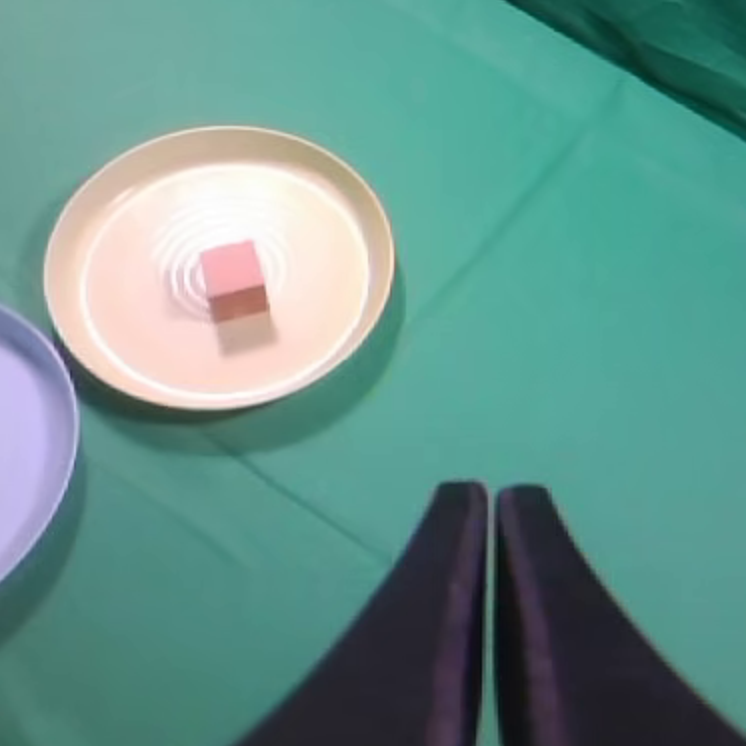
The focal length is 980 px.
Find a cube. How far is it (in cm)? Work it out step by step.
Pixel: (233, 267)
Edge pixels: (225, 244), (241, 317)
Size in the image = √((241 − 225)² + (317 − 244)²) = 75 px
Actual size ≈ 4.1 cm
Depth = focal length × actual size ÷ size in the image = 980 × 4.1 ÷ 75 = 53.6 cm
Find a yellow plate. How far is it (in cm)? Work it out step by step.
Pixel: (193, 191)
Edge pixels: (45, 268), (395, 268)
Size in the image = 395 − 45 = 350 px
Actual size ≈ 19.0 cm
Depth = focal length × actual size ÷ size in the image = 980 × 19.0 ÷ 350 = 53.2 cm
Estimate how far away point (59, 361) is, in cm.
50.9
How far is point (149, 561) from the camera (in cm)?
48.1
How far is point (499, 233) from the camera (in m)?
0.607
